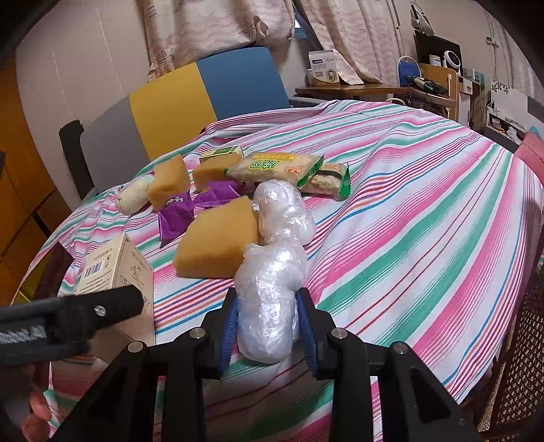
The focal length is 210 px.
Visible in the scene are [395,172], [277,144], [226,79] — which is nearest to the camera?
[395,172]

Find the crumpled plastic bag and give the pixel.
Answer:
[277, 258]

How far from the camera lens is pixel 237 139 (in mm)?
458

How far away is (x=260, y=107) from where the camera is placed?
87.4cm

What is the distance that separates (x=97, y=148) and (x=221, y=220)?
3.690 ft

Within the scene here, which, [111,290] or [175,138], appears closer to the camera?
[111,290]

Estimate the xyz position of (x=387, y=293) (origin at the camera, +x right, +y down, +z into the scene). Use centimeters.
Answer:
(7.9, 3.6, 11.7)

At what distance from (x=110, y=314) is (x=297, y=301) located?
9.9 cm

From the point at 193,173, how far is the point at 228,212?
13.8 cm

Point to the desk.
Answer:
[425, 211]

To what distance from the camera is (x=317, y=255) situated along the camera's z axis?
15.5 centimetres

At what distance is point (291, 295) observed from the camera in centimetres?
10.5

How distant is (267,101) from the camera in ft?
2.848

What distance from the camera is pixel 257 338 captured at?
9.1 cm

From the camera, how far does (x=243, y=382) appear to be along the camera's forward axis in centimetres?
9.8

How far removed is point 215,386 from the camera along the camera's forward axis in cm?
9.8

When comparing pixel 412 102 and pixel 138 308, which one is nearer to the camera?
pixel 138 308

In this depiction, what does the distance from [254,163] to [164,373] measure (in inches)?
8.45

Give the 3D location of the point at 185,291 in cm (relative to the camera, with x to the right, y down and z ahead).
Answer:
(-6.7, 4.4, 16.0)
